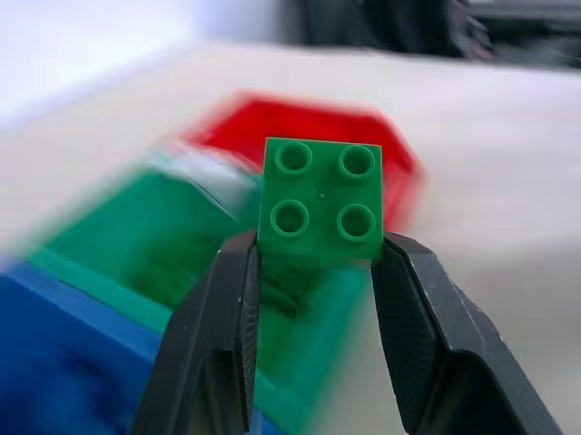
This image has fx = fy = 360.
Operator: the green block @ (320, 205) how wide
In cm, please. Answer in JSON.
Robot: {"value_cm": 3.1}
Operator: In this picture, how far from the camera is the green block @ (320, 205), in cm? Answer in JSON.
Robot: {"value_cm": 9.3}
